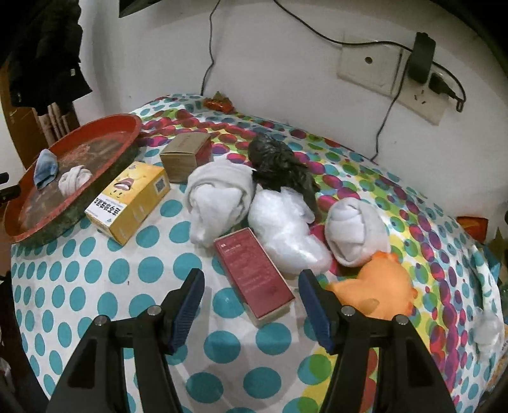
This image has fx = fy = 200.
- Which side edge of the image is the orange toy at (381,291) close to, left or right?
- right
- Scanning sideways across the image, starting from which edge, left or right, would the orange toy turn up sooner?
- right
